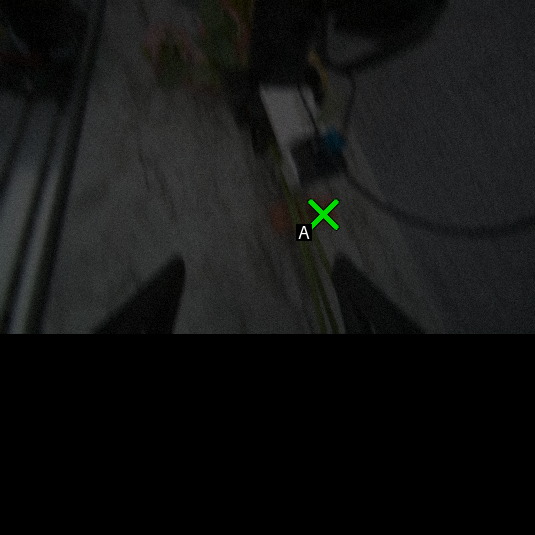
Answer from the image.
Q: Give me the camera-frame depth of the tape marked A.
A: About 35.0 cm.
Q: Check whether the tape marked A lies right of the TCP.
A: Yes.
